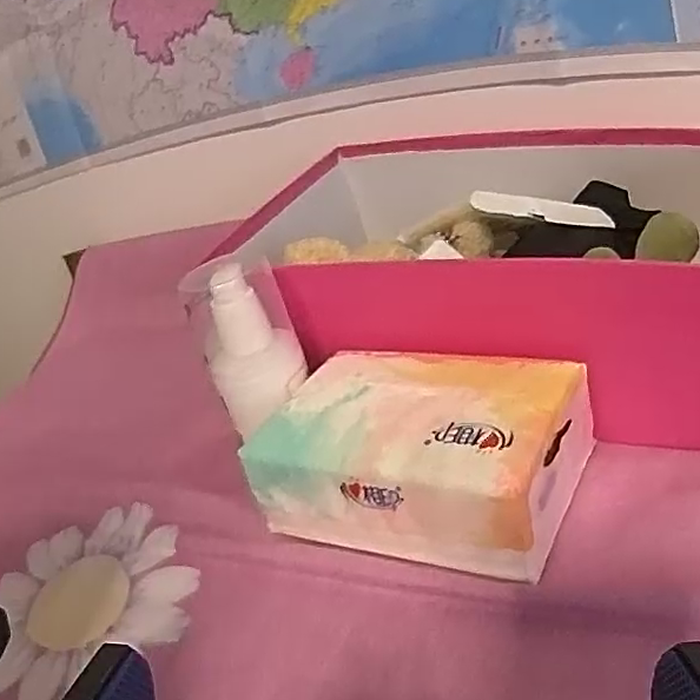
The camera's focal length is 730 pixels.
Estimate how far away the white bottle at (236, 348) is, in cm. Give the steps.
Physical span ≈ 4.1 cm
Edge pixels: (207, 362), (287, 325)
Span in the image = sqrt((287 - 207)^2 + (362 - 325)^2) = 88 px
Depth = focal length * physical span / span in the image = 730 * 4.1 / 88 = 34.0 cm
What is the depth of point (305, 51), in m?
0.474
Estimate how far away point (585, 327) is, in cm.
29.3
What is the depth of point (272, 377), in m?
0.327
